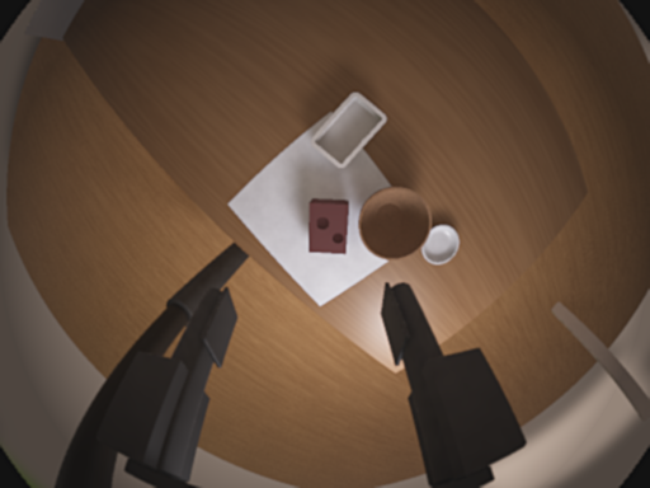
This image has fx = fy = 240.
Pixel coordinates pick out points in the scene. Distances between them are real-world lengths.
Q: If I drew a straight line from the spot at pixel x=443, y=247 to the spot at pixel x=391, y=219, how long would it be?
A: 12 centimeters.
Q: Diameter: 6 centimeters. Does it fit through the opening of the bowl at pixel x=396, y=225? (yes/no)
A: Yes.
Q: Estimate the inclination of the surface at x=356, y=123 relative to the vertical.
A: 90°.
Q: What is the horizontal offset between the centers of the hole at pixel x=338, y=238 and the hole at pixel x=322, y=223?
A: 4 centimeters.
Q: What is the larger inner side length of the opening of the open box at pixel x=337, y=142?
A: 10 centimeters.
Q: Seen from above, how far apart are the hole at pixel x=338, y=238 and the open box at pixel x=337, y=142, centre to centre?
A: 18 centimeters.
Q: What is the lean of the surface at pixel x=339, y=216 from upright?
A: 90°.
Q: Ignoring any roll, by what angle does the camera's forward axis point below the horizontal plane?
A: 70°.
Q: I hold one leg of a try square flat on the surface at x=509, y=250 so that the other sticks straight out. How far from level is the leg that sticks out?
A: 90°.
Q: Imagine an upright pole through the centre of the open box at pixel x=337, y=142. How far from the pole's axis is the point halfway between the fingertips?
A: 13 centimeters.
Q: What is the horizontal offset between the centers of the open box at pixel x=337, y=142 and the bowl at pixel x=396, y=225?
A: 17 centimeters.
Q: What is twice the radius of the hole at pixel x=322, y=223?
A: 2 centimeters.
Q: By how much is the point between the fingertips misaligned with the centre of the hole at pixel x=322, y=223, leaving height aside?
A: 3 centimeters.
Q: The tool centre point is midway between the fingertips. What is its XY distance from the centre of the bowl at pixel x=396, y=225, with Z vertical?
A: 11 centimeters.
